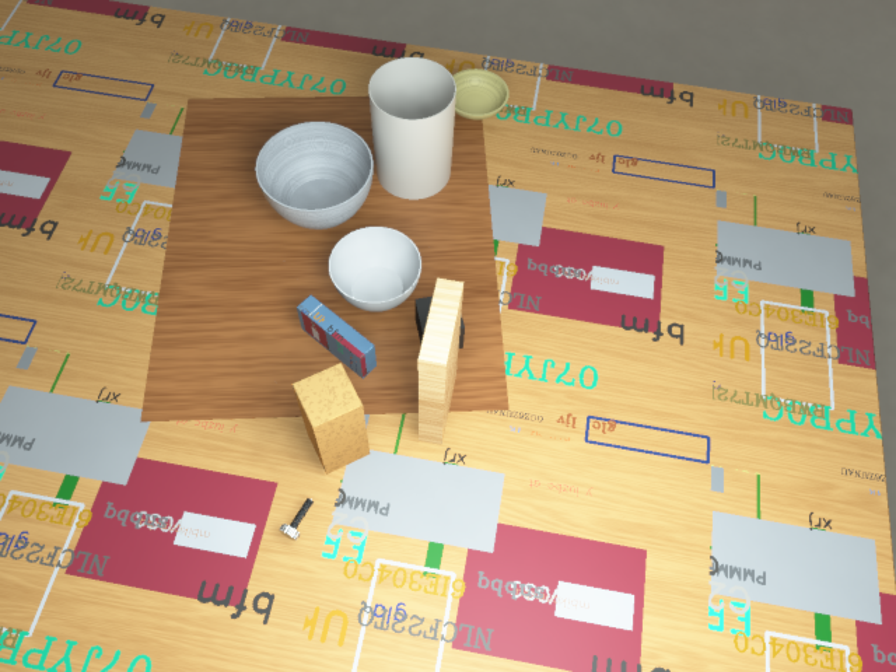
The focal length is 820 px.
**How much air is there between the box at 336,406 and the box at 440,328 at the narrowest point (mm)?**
~49 mm

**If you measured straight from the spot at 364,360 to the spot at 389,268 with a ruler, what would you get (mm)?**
~135 mm

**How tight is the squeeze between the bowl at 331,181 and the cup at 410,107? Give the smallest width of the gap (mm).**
~10 mm

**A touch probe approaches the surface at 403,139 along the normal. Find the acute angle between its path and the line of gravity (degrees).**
~89 deg

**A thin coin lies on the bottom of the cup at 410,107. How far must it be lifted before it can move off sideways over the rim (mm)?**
~127 mm

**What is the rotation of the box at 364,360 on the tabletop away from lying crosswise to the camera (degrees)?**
~41 deg

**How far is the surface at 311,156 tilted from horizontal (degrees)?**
~63 deg

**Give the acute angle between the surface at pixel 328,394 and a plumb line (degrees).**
~90 deg

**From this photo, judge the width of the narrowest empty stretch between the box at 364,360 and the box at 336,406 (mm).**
~42 mm

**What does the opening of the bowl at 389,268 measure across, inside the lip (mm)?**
~93 mm

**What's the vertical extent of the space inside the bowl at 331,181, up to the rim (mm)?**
~65 mm

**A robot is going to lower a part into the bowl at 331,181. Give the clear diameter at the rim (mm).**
~123 mm

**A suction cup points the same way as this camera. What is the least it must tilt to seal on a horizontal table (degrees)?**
~30 deg

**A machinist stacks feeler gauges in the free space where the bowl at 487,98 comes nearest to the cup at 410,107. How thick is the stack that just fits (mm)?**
~47 mm

